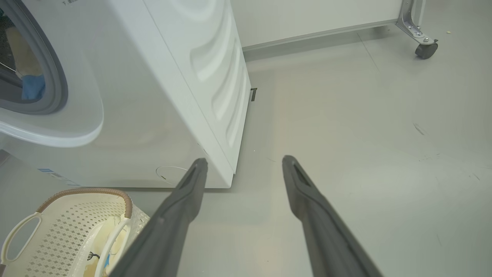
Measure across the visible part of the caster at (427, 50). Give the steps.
Actual size ≈ 6.3 cm
Opposite edges: (415, 52), (435, 50)
Size in pixels = √((435 − 415)² + (52 − 50)²) = 20 px
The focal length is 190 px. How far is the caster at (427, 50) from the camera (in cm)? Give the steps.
Distance = focal length × actual size ÷ size in pixels = 190 × 6.3 ÷ 20 = 59.9 cm
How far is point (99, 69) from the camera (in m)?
0.23
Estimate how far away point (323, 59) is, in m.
0.77
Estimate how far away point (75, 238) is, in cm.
46.6
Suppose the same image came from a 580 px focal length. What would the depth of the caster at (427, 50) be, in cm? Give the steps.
Distance = focal length × actual size ÷ size in pixels = 580 × 6.3 ÷ 20 = 182.7 cm
